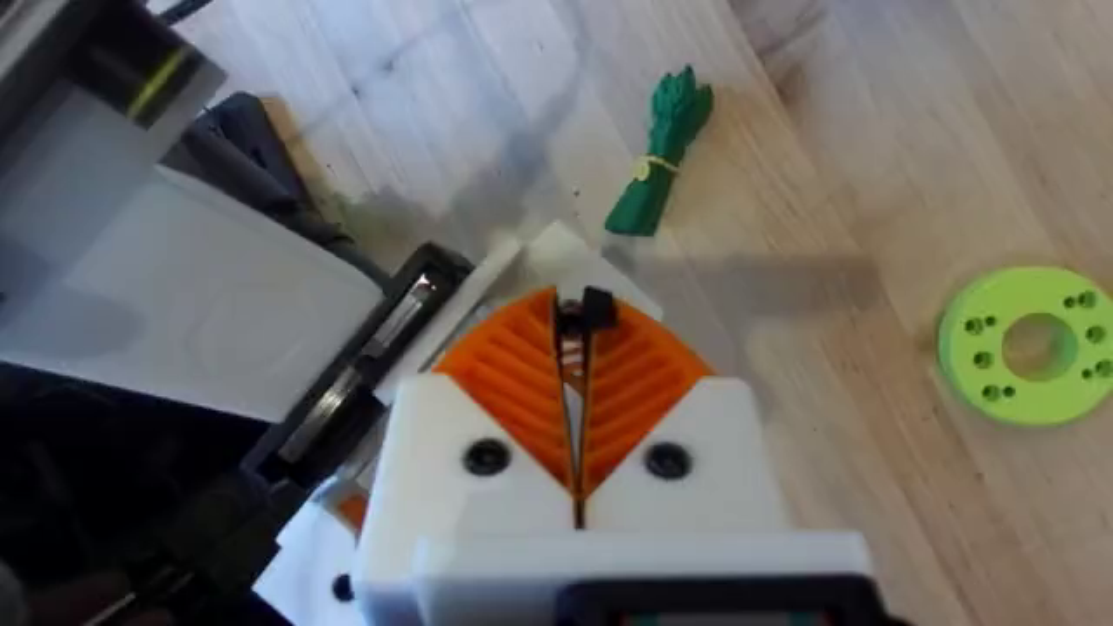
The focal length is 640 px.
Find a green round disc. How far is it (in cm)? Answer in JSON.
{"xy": [1046, 397], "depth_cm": 34.7}
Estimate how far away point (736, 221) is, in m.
0.383
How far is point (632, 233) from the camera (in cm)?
37.9
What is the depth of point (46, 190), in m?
0.130
